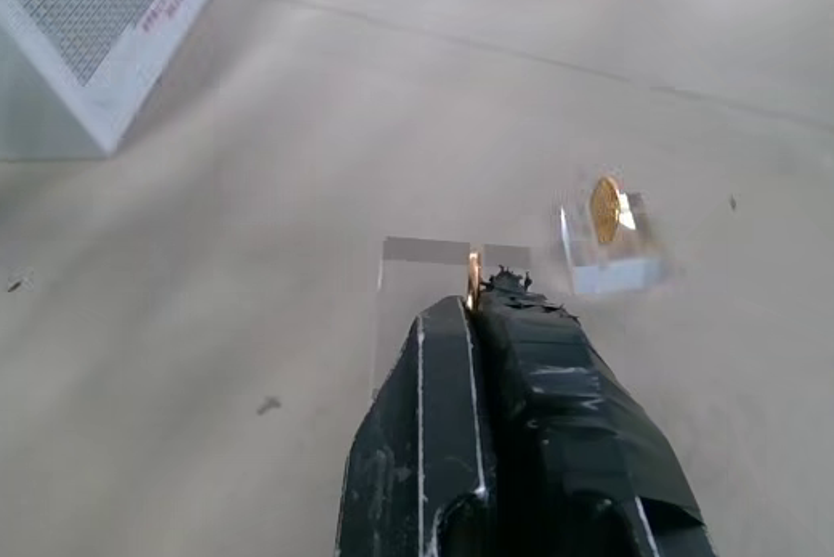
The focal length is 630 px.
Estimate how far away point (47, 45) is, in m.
0.28
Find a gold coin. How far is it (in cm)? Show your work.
Pixel: (608, 211)
Edge pixels: (604, 177), (604, 244)
Size in the image = 244 − 177 = 67 px
Physical size ≈ 2.3 cm
Distance from the camera = focal length × physical size ÷ size in the image = 630 × 2.3 ÷ 67 = 21.6 cm
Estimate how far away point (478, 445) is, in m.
0.06
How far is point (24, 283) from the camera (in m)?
0.27
